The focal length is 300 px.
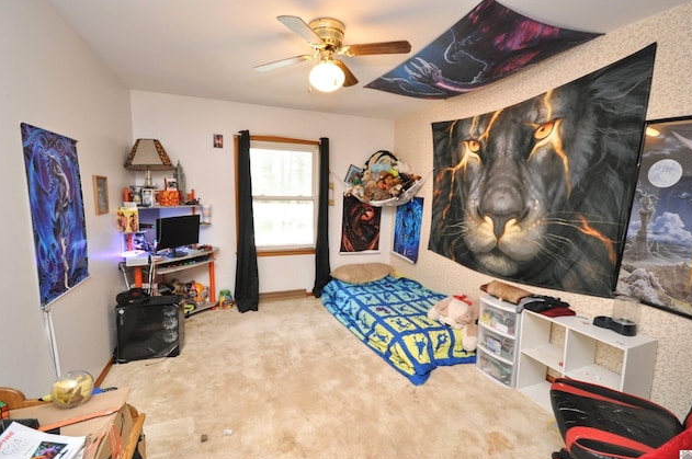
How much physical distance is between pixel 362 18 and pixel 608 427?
246cm

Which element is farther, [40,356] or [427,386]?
[427,386]

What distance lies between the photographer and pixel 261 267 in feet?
13.1

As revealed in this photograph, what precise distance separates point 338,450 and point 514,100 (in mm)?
2881

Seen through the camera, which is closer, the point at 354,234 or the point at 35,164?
the point at 35,164

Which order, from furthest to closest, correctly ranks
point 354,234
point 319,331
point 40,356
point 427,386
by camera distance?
point 354,234
point 319,331
point 427,386
point 40,356

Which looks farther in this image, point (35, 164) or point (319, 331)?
point (319, 331)

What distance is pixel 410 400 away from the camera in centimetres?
213

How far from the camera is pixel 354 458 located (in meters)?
1.65

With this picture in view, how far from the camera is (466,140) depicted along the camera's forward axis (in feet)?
10.2

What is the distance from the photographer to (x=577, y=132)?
209 cm

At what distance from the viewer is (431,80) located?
2.68 metres

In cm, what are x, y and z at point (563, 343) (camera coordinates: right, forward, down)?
(163, 228, 85)

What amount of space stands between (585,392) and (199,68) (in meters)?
3.55

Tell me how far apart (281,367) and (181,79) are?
2.83 meters

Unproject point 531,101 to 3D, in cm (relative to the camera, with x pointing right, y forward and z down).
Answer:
(146, 240, -101)

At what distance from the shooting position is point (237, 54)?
7.77ft

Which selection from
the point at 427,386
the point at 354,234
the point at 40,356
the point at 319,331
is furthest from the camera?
the point at 354,234

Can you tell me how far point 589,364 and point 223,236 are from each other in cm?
371

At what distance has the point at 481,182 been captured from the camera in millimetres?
2905

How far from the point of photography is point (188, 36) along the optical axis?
6.92 feet

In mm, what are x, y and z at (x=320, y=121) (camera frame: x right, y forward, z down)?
(-340, 4087, -1456)

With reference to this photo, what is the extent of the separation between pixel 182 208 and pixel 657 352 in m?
4.24
